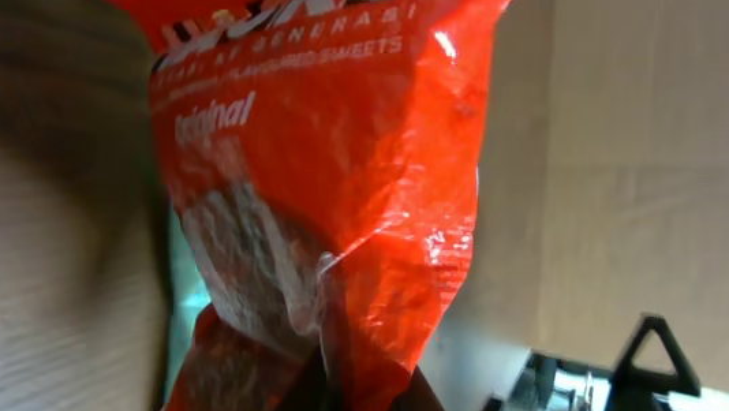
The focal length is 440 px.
<question>is the surface at x=479, y=291 further away than 30cm from cam
Format: JSON</question>
<answer>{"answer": true}</answer>
<question>What depth does the camera see the surface at x=649, y=182 at? I need it in centimetres. Format: JSON</question>
<answer>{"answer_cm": 83.5}</answer>
<question>Who's farther from the camera here, the surface at x=563, y=302 or the surface at x=523, y=224? Format: JSON</question>
<answer>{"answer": "surface at x=563, y=302"}</answer>
<question>Could you estimate how far the surface at x=459, y=372 is from the camera? I need it in centimetres. Format: JSON</question>
<answer>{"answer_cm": 52.2}</answer>
